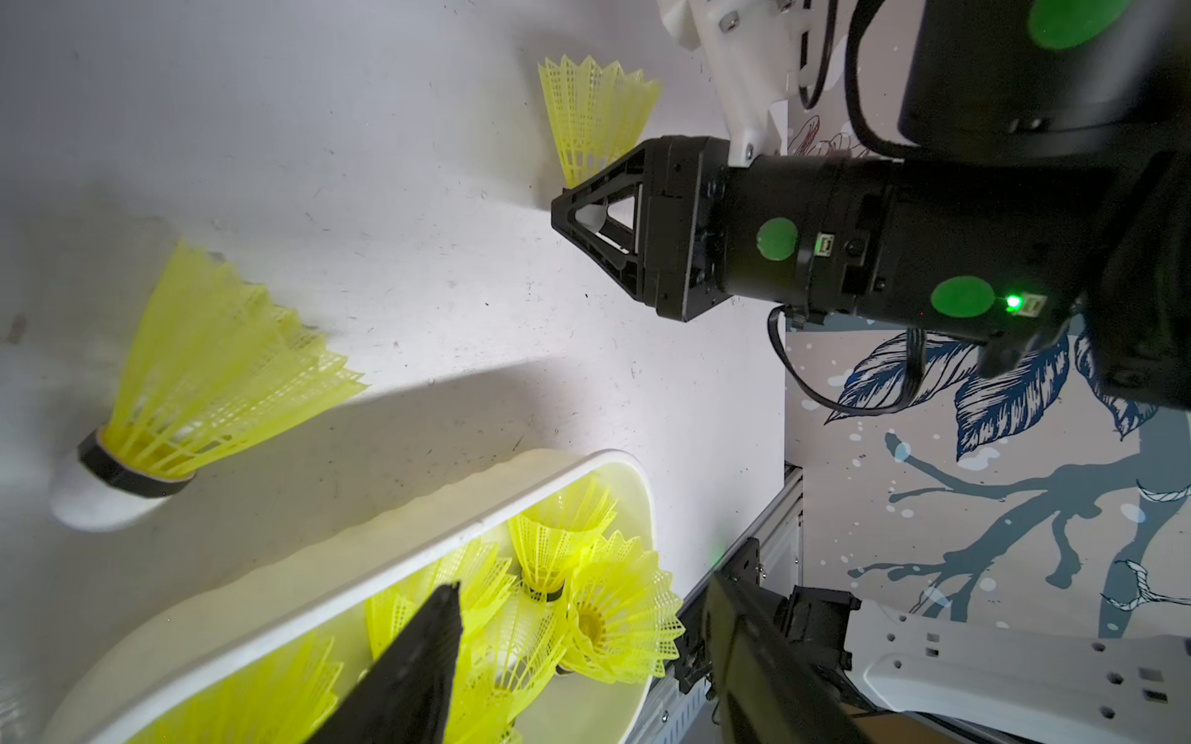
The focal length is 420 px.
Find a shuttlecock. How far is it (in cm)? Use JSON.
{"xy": [602, 101], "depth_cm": 20.5}
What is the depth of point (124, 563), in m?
0.13
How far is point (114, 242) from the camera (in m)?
0.13
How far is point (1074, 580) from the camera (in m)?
0.51
